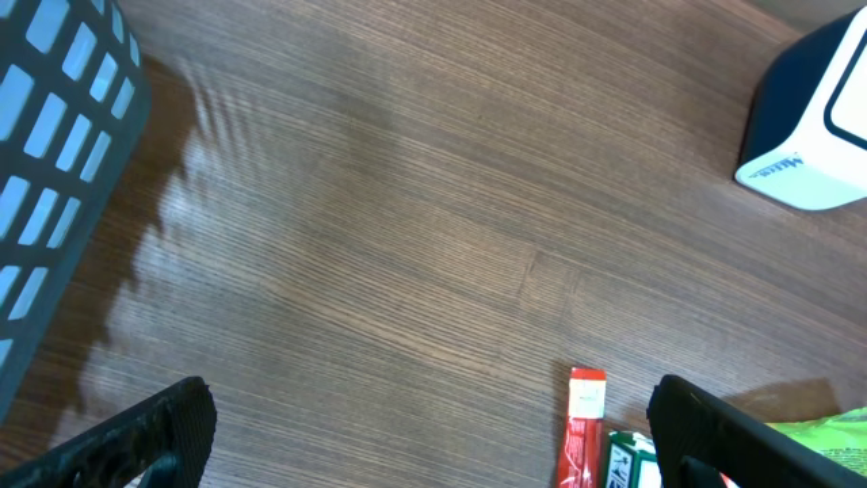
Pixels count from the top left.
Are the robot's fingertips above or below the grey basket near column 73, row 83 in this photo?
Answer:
Below
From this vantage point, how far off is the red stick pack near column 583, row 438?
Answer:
Roughly 29.9 centimeters
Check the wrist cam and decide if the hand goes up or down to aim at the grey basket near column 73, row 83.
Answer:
Up
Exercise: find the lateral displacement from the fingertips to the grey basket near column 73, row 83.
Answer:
Left: 15.6 centimeters
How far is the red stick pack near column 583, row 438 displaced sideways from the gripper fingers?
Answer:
Right: 10.2 centimeters
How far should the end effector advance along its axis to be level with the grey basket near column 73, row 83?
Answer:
Roughly 12.9 centimeters
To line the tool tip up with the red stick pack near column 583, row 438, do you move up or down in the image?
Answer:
Down
